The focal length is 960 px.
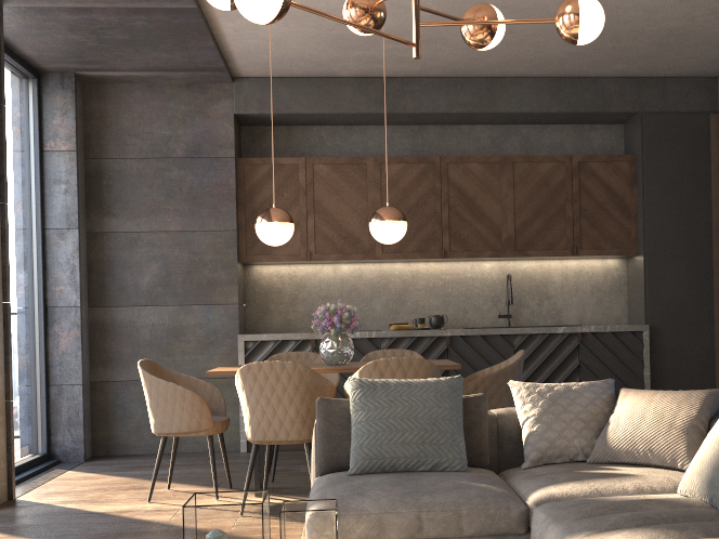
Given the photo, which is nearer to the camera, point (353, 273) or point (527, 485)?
point (527, 485)

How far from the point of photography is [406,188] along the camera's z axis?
811 centimetres

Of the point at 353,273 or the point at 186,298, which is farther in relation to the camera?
the point at 353,273

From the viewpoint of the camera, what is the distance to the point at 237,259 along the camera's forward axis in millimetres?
7934

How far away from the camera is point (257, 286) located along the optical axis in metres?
8.40

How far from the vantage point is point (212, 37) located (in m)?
6.83

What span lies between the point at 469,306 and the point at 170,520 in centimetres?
397

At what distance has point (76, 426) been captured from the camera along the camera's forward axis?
7499mm

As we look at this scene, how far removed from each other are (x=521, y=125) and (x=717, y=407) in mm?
4867

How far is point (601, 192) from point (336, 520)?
20.3ft

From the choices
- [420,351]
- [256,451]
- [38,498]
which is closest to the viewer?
[256,451]

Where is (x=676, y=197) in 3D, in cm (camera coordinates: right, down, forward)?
(268, -61, 798)

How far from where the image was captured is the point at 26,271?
23.8 ft

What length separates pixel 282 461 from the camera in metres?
7.16

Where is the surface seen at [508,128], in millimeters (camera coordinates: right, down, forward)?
(1325, -1253, 8502)

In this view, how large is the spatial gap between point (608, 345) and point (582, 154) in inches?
70.7

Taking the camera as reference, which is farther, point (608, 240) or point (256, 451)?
point (608, 240)

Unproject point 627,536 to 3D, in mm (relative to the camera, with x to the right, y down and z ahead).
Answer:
(797, 795, 2759)

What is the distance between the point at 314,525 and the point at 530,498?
1.42 metres

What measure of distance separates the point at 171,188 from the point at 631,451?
16.4 ft

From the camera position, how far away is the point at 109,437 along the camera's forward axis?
25.7 ft

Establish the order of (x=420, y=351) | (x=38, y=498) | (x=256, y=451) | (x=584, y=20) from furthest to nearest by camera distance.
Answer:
(x=420, y=351) → (x=38, y=498) → (x=256, y=451) → (x=584, y=20)

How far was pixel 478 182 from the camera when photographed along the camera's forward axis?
8.12 meters
